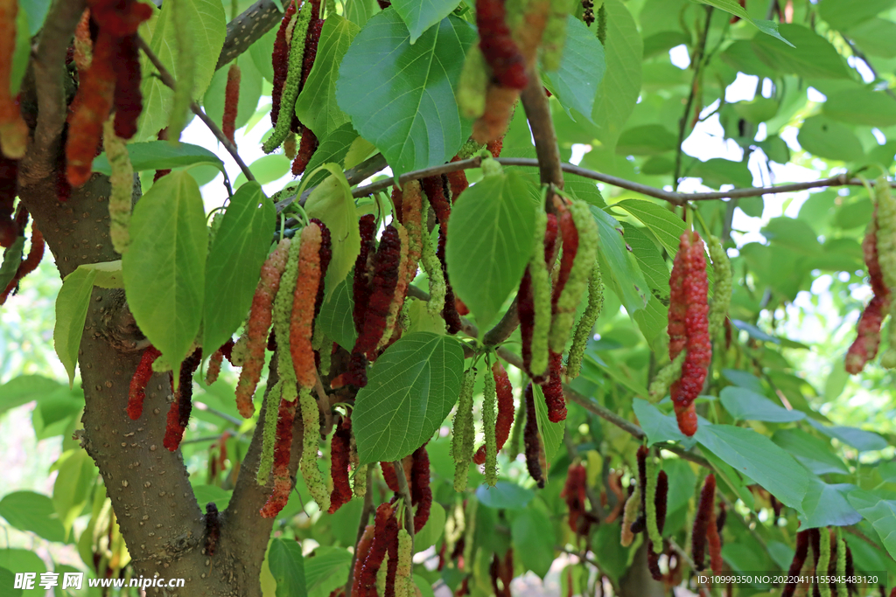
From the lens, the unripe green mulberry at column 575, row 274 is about 0.420 m away.
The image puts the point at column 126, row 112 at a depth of 0.387 m.
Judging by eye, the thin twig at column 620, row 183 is 0.459 m from the camera.
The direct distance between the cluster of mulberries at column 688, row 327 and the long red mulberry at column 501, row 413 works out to 0.231 m.
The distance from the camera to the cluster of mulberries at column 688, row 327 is 0.431 m.
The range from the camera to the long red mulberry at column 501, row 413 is 0.636 m.
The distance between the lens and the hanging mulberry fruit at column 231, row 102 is 0.774 m.
